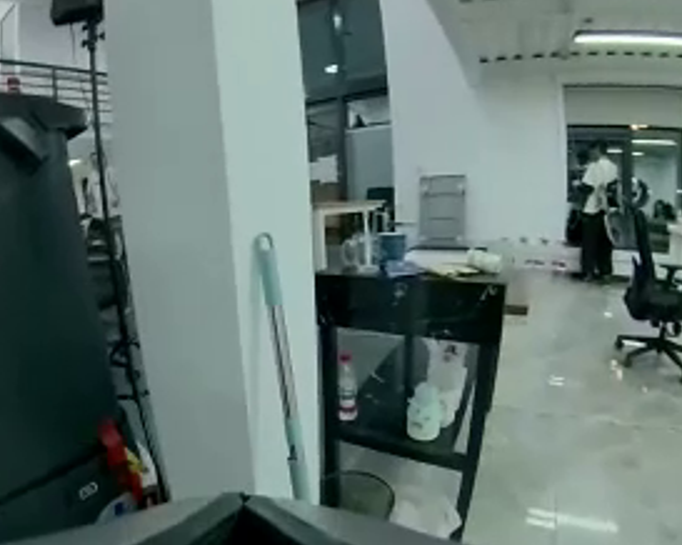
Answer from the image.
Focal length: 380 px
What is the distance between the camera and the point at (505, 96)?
About 5.02 m.
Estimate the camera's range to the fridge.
Not in this picture.
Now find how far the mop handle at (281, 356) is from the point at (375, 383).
About 0.99 m.
